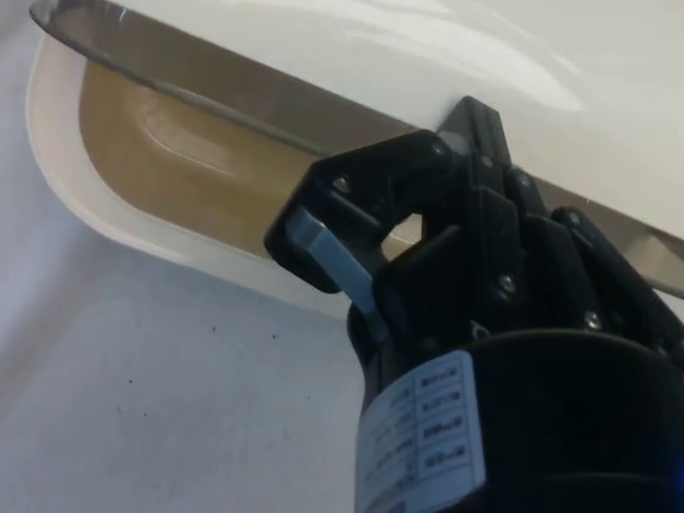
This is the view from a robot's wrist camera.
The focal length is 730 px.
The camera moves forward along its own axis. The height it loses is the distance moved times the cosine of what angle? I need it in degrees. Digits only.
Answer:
20
